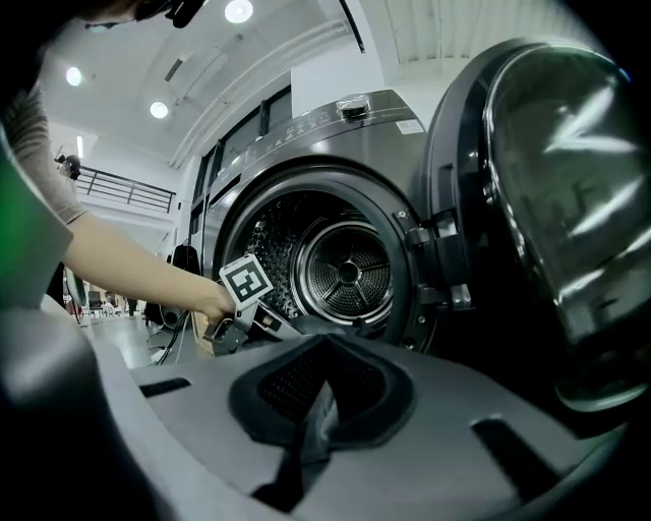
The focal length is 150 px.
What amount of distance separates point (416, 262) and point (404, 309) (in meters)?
0.065

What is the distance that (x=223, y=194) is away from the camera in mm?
349

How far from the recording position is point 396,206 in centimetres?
19.7

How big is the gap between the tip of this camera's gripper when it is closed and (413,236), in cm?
14.2

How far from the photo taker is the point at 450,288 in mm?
129

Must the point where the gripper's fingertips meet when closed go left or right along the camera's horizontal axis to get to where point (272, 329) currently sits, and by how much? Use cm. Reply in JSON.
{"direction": "left", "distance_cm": 8.7}

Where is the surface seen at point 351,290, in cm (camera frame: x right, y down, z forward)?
(11.9, 14.8, 68.2)

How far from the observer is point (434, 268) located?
0.136 metres

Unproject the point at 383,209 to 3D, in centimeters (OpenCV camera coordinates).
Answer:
(8.4, -7.0, 20.5)

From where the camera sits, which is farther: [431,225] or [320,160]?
[320,160]

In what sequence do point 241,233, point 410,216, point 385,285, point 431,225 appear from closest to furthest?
point 431,225
point 410,216
point 241,233
point 385,285

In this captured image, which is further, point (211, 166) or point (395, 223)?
point (211, 166)

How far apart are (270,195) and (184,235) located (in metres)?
4.388

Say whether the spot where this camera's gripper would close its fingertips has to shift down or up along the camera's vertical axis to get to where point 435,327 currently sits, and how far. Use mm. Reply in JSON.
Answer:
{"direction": "down", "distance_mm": 34}

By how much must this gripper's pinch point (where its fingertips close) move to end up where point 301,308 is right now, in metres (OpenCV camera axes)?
(-0.108, 0.196, 0.616)

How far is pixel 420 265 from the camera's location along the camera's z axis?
0.173 meters

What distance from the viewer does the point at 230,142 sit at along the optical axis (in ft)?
9.738

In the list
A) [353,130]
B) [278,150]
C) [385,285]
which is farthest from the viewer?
[385,285]

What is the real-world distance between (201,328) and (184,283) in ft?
3.865

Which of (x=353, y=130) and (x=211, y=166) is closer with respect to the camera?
(x=353, y=130)

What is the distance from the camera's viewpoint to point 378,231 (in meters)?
0.207

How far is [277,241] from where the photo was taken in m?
0.664

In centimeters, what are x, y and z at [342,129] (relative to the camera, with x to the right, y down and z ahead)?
(3.0, -22.6, 22.3)

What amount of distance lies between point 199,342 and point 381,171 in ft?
5.385

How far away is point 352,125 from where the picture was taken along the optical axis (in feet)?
0.714

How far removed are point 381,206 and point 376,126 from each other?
145mm

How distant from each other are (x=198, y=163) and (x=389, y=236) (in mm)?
5502
